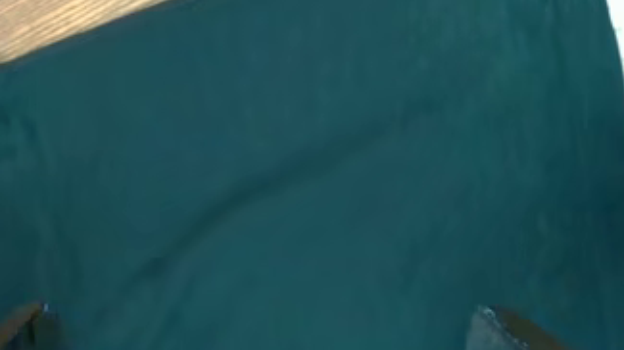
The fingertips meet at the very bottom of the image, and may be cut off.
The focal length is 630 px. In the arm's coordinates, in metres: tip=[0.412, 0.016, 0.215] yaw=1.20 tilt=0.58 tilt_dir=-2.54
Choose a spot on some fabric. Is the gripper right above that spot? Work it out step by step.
Fabric: at (304, 162)
Where the gripper would land: (492, 136)
Offset right in the image: about -0.097 m
Offset up in the image: about -0.023 m
Image right, in the arm's axes = (cos(yaw), sin(yaw)) = (cos(1.20), sin(1.20)) = (0.362, 0.932)
Image up, in the arm's axes = (-sin(yaw), cos(yaw)) = (-0.932, 0.362)
Move = offset right * image right + offset up * image up = -0.097 * (0.362, 0.932) + (-0.023) * (-0.932, 0.362) = (-0.014, -0.099) m
Goal = tip + move = (0.412, 0.016) + (-0.014, -0.099) = (0.398, -0.083) m
Length of the move = sqrt((-0.014)^2 + (-0.099)^2) = 0.100 m
Lined up (within 0.02 m)? 0.100 >= 0.02, so no
